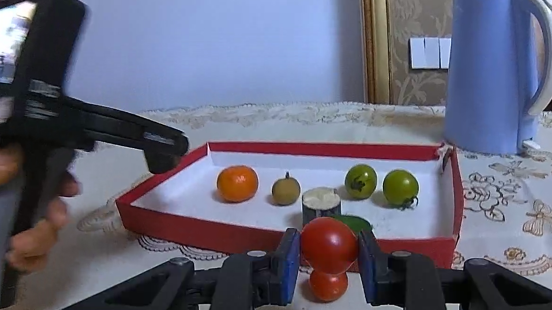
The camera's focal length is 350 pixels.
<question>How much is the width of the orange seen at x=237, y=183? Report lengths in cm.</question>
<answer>about 4.5 cm</answer>
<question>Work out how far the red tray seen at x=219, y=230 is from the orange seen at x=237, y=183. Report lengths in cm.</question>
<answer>about 9.3 cm</answer>
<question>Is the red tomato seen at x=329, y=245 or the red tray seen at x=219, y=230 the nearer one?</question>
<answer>the red tomato</answer>
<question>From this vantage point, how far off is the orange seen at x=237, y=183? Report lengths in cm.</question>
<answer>about 35.4 cm</answer>
